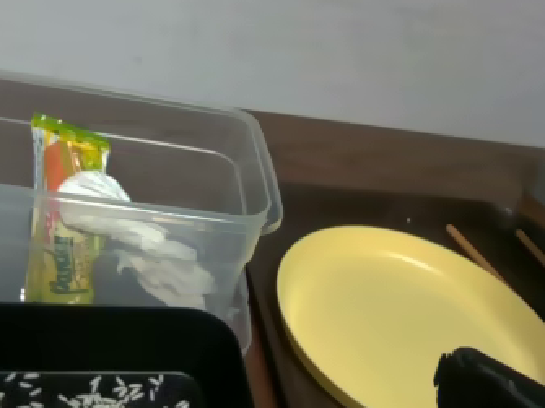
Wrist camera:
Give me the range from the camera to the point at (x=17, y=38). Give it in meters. 0.515 meters.
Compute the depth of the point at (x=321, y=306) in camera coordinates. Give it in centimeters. 35.9 centimeters.
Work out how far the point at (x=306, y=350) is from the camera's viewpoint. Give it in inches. 12.7 inches.
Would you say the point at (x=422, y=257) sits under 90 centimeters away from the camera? Yes.
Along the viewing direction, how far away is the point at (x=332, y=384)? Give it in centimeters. 30.1 centimeters.
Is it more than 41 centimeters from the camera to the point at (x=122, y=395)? No.
